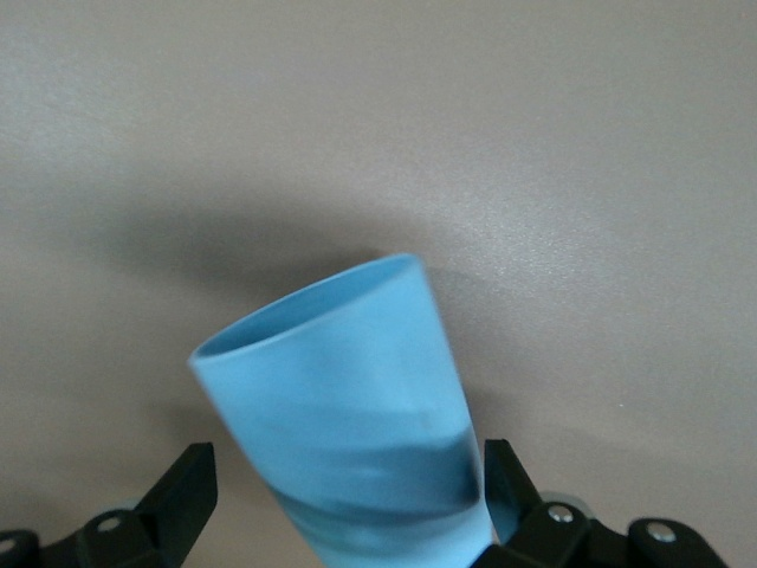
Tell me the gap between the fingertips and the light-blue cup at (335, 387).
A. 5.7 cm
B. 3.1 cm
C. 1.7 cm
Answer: A. 5.7 cm
